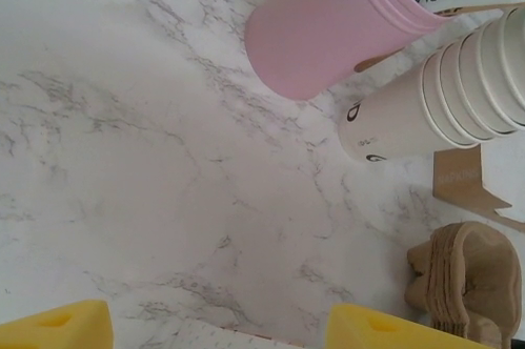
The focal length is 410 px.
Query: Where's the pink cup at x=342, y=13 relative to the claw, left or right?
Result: right
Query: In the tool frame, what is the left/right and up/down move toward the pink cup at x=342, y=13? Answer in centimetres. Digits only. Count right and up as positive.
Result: (8.6, 4.4)
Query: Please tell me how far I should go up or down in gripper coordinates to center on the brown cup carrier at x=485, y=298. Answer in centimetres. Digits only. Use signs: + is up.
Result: -21.9
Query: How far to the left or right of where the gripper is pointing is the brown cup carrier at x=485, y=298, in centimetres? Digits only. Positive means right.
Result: 26.9
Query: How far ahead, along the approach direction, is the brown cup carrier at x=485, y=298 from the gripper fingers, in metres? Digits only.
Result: 0.247
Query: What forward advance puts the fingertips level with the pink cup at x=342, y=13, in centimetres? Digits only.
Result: 25.8
